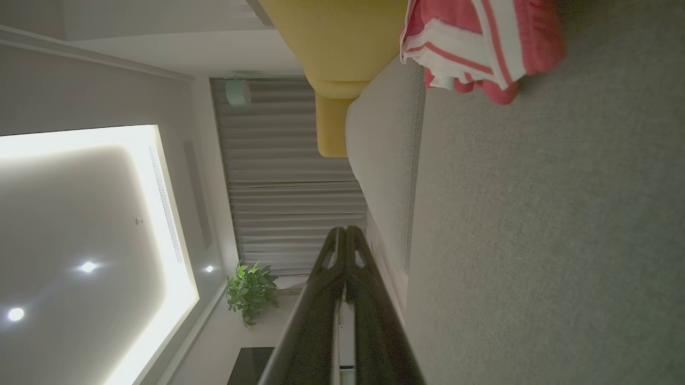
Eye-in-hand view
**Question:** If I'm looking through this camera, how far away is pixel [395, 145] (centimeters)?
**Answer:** The depth is 59.7 centimeters.

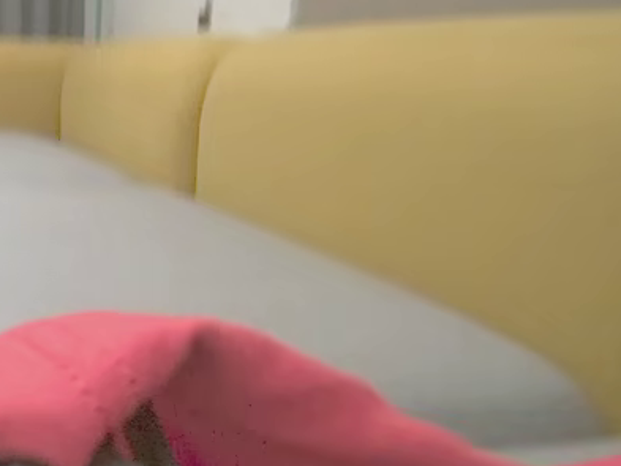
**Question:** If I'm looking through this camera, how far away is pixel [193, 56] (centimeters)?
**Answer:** The depth is 175.9 centimeters.

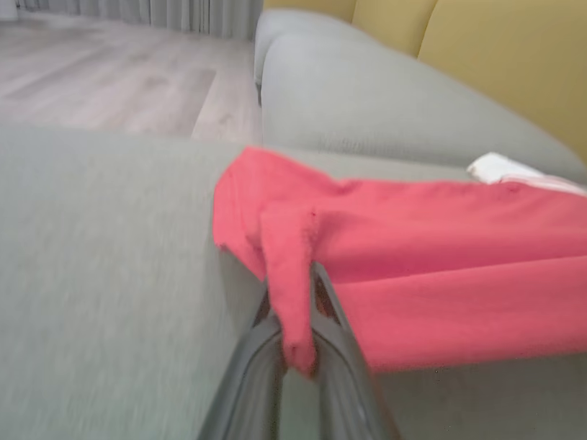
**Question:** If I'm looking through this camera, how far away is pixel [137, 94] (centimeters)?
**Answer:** The depth is 156.3 centimeters.

